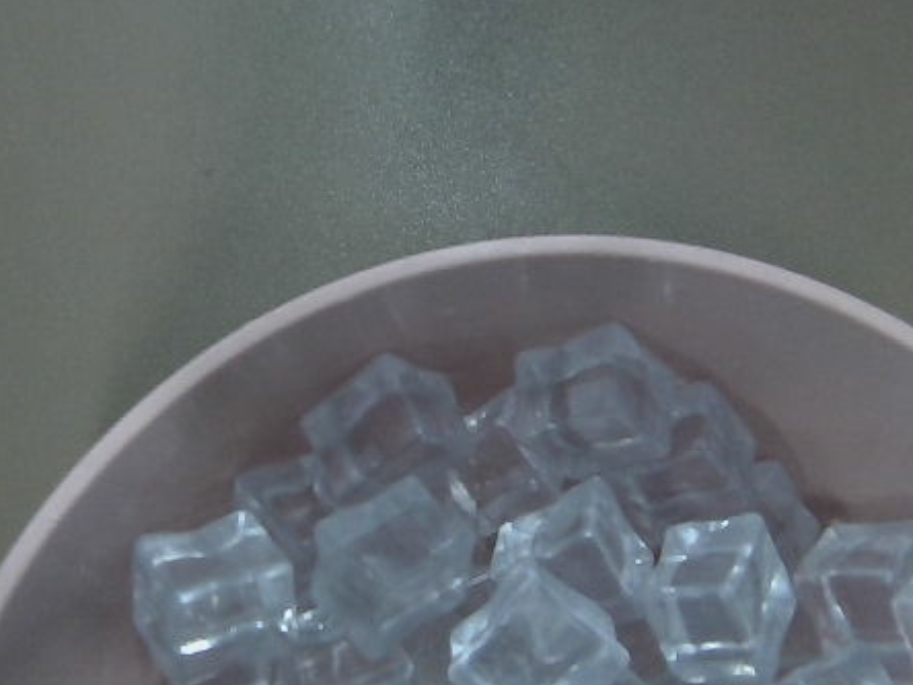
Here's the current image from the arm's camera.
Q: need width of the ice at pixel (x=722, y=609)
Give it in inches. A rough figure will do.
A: The ice at pixel (x=722, y=609): about 1 inch.
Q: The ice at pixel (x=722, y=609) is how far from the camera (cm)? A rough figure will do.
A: Looks like 18 centimetres.
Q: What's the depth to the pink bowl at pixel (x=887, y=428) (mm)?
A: It's 169 millimetres away.
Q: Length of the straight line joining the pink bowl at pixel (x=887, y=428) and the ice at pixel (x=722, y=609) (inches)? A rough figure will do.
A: Just about 2 inches.
